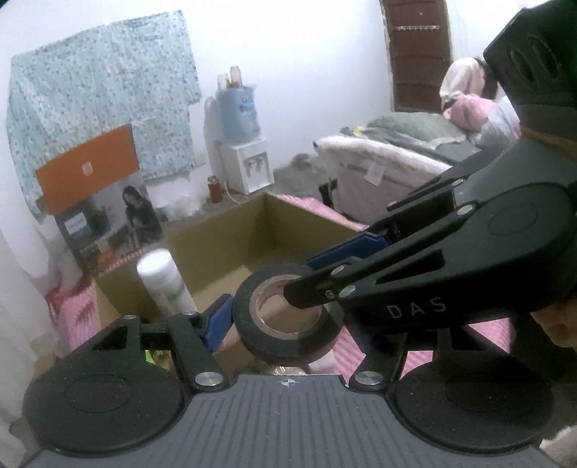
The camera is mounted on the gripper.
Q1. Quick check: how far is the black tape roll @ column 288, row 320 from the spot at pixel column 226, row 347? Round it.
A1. 7 cm.

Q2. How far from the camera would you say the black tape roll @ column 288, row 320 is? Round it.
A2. 24 cm.

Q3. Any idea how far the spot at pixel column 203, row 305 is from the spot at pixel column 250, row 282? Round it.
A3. 27 cm.

